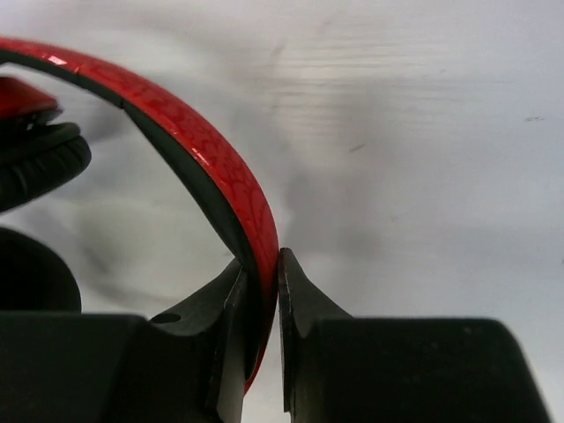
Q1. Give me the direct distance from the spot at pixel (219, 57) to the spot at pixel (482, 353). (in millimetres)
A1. 184 millimetres

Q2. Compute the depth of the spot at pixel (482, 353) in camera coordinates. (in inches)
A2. 1.3 inches

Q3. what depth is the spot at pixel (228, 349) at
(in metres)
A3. 0.080 metres

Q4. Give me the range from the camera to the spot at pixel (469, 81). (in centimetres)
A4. 15.9 centimetres

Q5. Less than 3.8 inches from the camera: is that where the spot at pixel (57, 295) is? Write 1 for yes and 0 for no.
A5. 0

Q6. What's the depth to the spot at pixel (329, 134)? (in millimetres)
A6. 179 millimetres

